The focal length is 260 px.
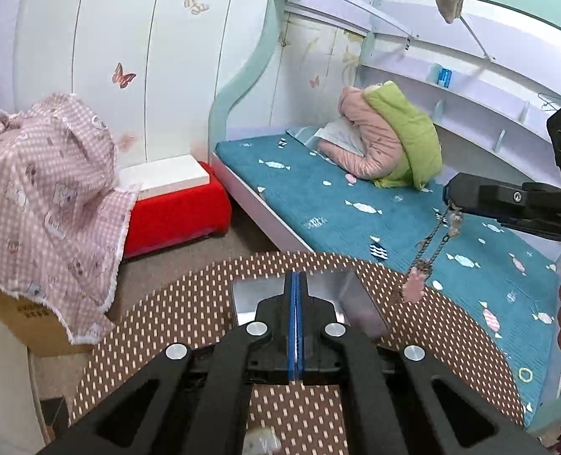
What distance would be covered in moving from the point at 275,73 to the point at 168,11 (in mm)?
772

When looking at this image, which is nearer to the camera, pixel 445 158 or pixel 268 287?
pixel 268 287

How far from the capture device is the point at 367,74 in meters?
1.619

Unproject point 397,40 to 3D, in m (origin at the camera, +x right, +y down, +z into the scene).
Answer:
(0.836, -1.360, 1.349)

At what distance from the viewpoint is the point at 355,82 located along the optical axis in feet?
5.667

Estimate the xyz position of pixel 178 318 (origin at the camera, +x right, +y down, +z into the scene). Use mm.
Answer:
(-124, 111, 278)

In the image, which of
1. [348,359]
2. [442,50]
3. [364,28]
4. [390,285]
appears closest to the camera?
[348,359]

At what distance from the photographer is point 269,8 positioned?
1.042m

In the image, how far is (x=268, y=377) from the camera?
75 millimetres

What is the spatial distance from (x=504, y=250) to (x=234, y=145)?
5.328 feet

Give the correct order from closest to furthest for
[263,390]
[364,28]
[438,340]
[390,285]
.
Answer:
[263,390] < [438,340] < [390,285] < [364,28]

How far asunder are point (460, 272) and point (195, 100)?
1.502 m

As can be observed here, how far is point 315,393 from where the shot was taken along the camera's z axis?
0.746 feet

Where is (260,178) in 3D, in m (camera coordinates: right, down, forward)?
(-0.091, -0.227, 1.164)

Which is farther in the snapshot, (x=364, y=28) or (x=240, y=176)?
(x=364, y=28)

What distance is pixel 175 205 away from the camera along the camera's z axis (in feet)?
3.710

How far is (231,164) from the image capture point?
1271mm

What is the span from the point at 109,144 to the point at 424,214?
147.0cm

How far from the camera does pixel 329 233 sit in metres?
0.913

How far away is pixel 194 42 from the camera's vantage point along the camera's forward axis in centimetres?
99.6

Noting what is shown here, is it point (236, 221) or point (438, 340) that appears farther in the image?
point (236, 221)

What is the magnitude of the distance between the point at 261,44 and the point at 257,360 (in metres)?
1.543

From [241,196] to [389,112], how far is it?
0.889m
